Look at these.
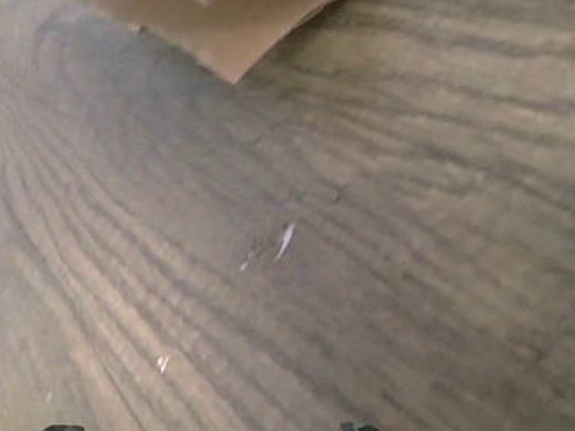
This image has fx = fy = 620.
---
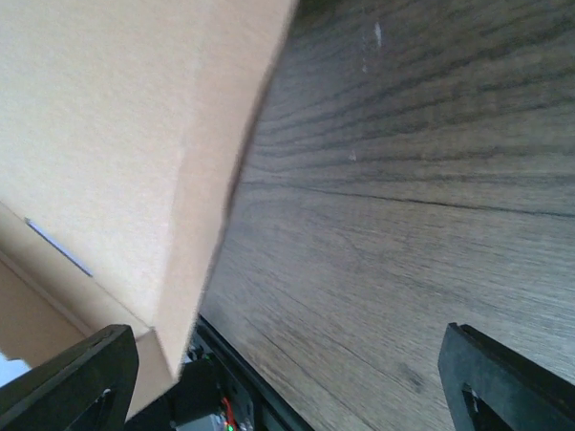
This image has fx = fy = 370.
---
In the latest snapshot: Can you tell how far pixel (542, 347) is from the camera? 13.4 cm
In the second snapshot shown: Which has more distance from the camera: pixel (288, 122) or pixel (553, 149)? pixel (288, 122)
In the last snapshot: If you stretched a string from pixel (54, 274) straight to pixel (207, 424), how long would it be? 41.0 cm
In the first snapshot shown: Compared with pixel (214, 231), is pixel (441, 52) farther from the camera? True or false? false
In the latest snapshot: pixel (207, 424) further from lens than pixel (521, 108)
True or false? true
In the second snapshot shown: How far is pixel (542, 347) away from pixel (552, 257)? 3.3 cm
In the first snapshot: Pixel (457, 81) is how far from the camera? 17.1 cm
